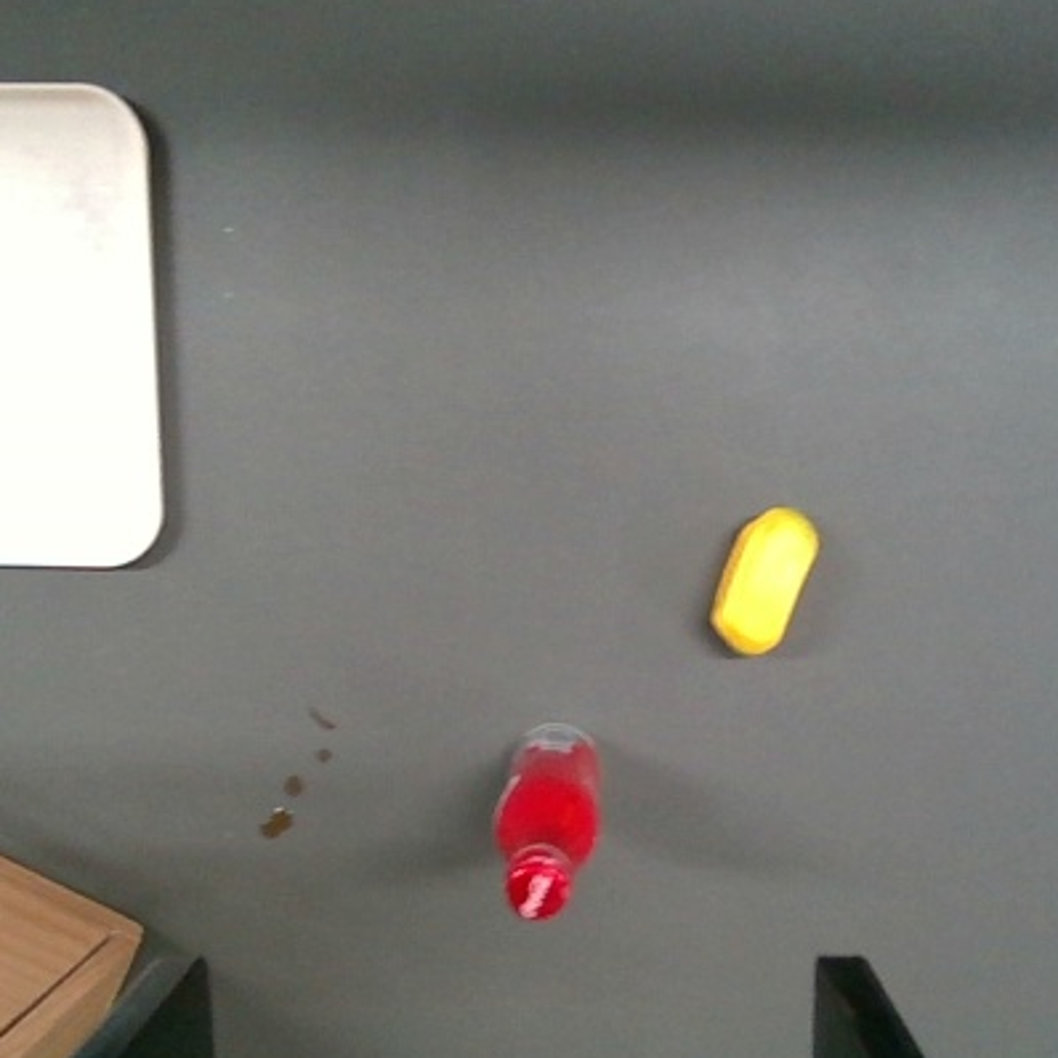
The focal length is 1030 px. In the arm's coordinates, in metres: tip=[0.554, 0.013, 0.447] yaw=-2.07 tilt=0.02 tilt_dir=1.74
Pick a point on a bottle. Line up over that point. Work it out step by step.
Bottle: pixel (548, 804)
Going straight down, the gripper lands at: (568, 604)
Error right in the image ≈ -0.008 m
Error up in the image ≈ -0.085 m
Image right, in the arm's axes = (cos(yaw), sin(yaw)) = (cos(-2.07), sin(-2.07)) = (-0.479, -0.878)
Image up, in the arm's axes = (-sin(yaw), cos(yaw)) = (0.878, -0.479)
Move = error right · image right + error up · image up = -0.008 · (-0.479, -0.878) + (-0.085) · (0.878, -0.479) = (-0.071, 0.048) m
New position = tip + move = (0.554, 0.013) + (-0.071, 0.048) = (0.483, 0.061) m
Distance to move = √((-0.071)² + 0.048²) = 0.086 m
Already lined up (within 0.02 m)? 0.086 ≥ 0.02, so no
